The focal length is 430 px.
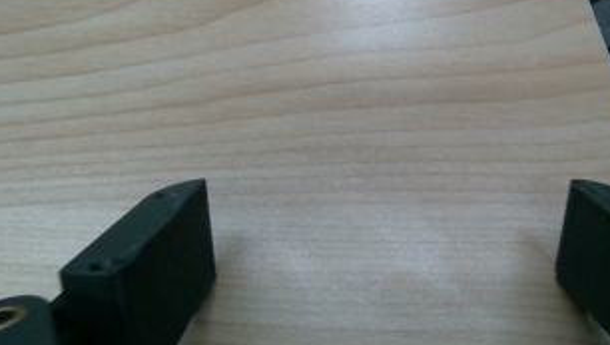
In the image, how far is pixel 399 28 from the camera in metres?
0.139

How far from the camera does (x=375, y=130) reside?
121 millimetres

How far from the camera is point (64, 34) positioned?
14.8 centimetres

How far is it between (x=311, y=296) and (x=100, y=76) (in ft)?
0.307

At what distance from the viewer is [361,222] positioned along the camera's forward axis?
0.353 feet

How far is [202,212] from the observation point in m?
0.087

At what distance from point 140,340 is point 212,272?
35 mm

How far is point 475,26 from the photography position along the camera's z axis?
138 mm

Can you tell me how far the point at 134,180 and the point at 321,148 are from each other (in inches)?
1.97

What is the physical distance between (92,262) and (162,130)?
0.218ft

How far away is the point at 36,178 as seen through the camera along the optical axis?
12.2cm

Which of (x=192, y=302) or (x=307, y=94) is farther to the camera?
(x=307, y=94)

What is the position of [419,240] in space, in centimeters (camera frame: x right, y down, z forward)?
(2.8, 1.7, 10.4)

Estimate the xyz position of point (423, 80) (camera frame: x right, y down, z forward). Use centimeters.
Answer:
(3.6, -2.8, 12.8)

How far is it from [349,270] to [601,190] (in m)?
0.056

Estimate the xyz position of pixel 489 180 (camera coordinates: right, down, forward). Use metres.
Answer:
(0.049, 0.002, 0.110)

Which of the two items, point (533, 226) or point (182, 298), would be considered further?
point (533, 226)

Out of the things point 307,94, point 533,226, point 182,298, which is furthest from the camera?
point 307,94

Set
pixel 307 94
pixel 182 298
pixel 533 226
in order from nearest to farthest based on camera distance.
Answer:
pixel 182 298
pixel 533 226
pixel 307 94

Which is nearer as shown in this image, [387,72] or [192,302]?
[192,302]

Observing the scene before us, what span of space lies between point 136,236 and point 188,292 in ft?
0.055

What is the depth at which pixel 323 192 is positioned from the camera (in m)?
0.113

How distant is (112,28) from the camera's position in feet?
0.485
